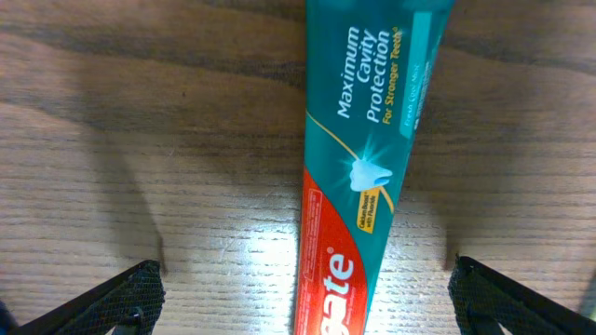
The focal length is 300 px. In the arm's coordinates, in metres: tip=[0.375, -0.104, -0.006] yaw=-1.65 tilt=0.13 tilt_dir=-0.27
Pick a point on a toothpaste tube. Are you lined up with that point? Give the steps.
Toothpaste tube: at (373, 38)
Where the gripper would land: (297, 275)
Gap right in the picture ≈ 0.016 m
Gap up in the picture ≈ 0.068 m
Picture right, in the arm's axes = (cos(yaw), sin(yaw)) = (cos(-1.65), sin(-1.65)) = (-0.079, -0.997)
Picture up, in the arm's axes = (-sin(yaw), cos(yaw)) = (0.997, -0.079)
Move = gap right * picture right + gap up * picture up = 0.016 * (-0.079, -0.997) + 0.068 * (0.997, -0.079) = (0.067, -0.021) m
New position = tip + move = (0.375, -0.104) + (0.067, -0.021) = (0.442, -0.125) m
Length of the move = sqrt(0.067^2 + (-0.021)^2) = 0.070 m
Lined up (within 0.02 m)? 0.070 >= 0.02, so no
